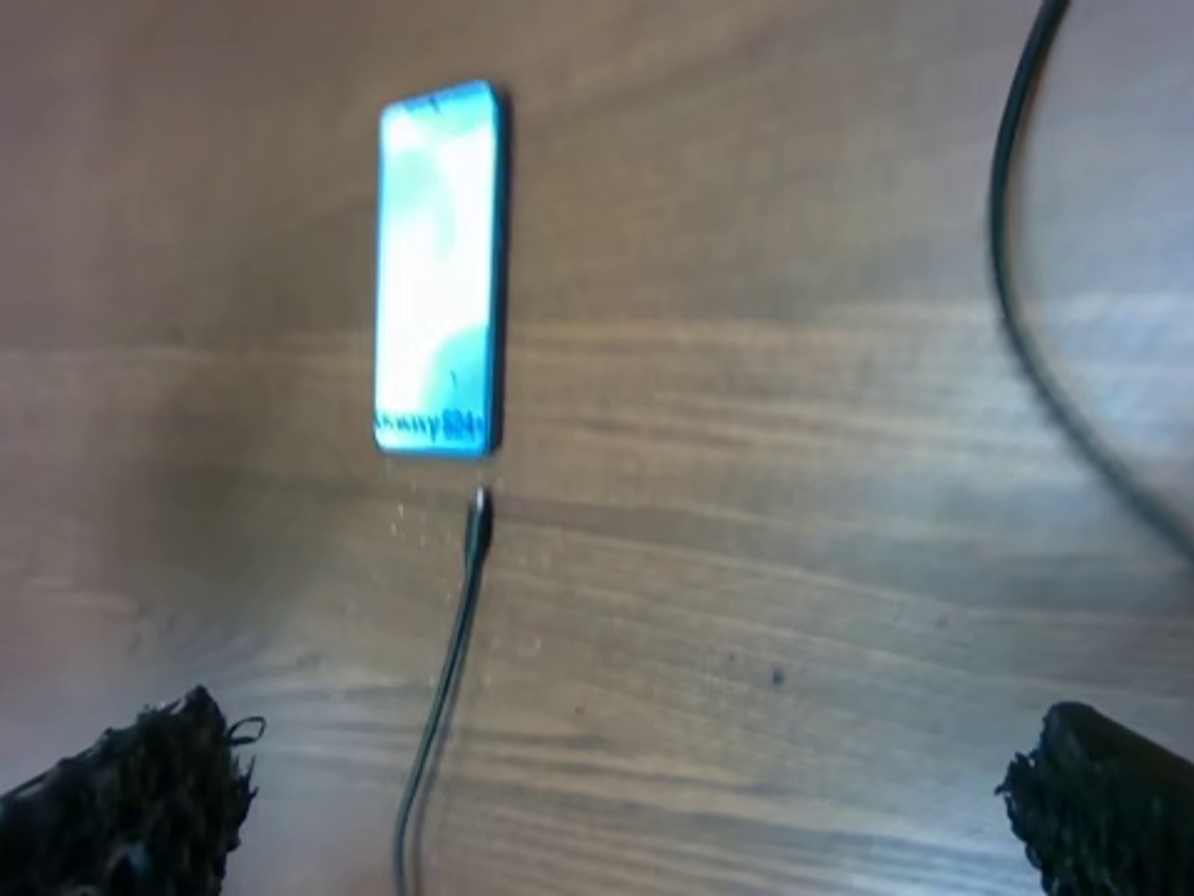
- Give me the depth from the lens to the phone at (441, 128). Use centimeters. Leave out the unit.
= 35.2
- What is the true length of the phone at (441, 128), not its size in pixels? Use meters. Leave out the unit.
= 0.159
